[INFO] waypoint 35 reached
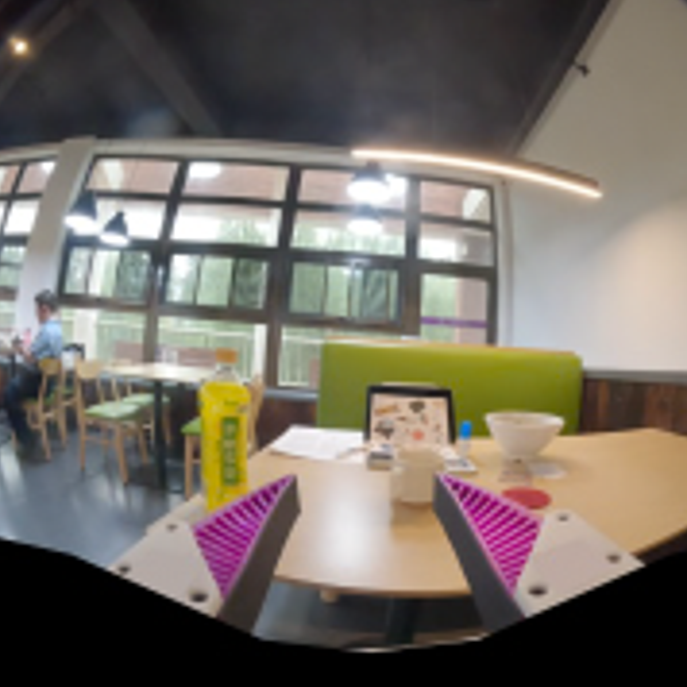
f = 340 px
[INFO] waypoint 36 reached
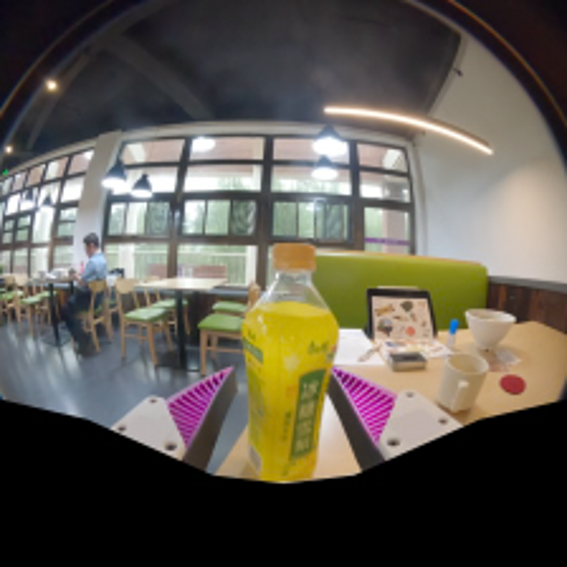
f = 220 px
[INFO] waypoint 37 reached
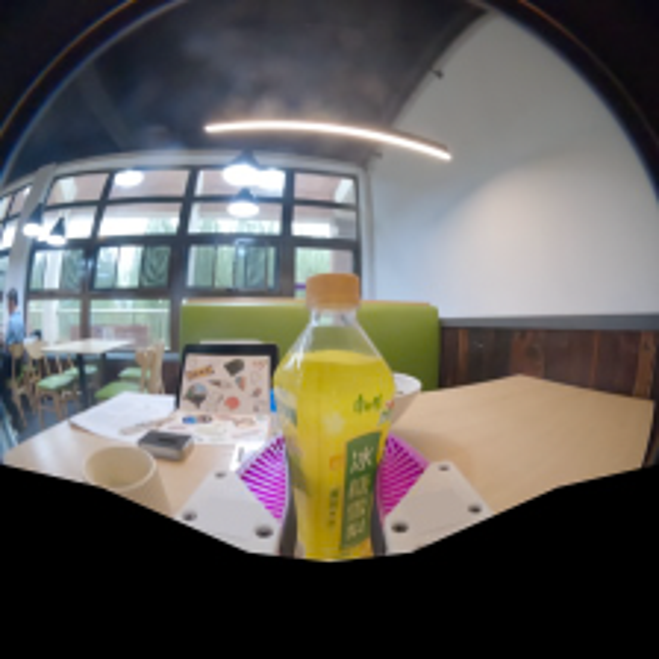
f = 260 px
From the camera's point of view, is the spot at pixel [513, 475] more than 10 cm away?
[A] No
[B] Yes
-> [B]
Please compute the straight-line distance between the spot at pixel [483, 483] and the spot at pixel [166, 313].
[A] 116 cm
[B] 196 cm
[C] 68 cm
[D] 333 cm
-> [D]
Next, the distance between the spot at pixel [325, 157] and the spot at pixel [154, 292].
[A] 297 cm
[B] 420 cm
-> [A]
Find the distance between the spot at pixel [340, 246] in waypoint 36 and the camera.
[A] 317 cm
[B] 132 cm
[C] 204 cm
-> [A]
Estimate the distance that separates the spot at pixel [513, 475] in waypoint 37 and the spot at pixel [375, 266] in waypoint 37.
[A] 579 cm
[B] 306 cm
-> [B]
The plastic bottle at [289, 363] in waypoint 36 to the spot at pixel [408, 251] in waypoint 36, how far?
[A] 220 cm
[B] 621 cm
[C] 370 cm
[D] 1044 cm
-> [C]
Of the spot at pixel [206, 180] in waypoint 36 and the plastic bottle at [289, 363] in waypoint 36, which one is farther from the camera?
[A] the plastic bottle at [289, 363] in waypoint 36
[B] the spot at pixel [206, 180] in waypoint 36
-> [B]
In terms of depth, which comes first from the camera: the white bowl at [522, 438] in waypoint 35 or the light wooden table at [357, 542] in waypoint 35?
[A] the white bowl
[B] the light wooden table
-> [B]
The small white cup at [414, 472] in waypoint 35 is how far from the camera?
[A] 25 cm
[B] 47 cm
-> [B]
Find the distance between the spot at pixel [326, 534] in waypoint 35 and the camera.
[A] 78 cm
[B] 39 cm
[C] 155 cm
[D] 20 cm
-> [B]
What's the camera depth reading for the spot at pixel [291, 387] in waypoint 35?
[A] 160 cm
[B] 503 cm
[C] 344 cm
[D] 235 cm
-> [C]
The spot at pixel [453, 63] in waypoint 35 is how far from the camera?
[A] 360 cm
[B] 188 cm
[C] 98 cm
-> [B]
